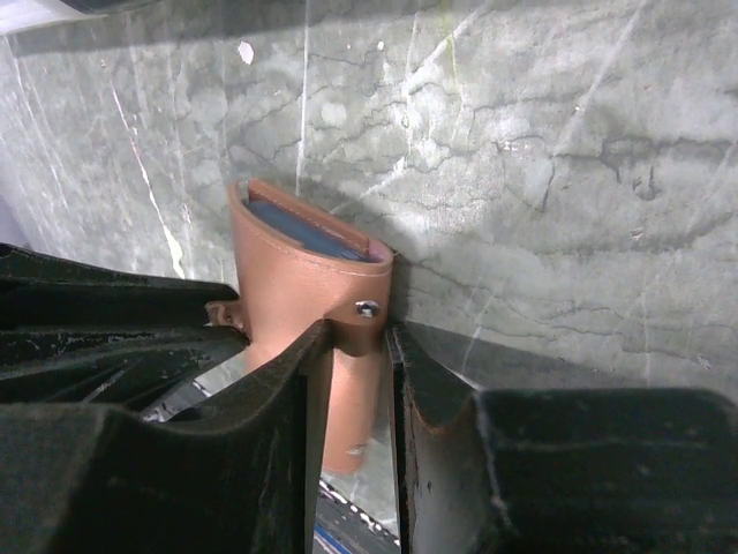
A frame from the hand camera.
Looking through the camera, the point at [291, 389] is about nine centimetres away.
In camera coordinates, the point at [603, 51] has a depth of eight centimetres.
The depth of the point at [264, 360] is seventeen centimetres.
The distance of the point at [603, 51] from the point at [348, 44] is about six centimetres.
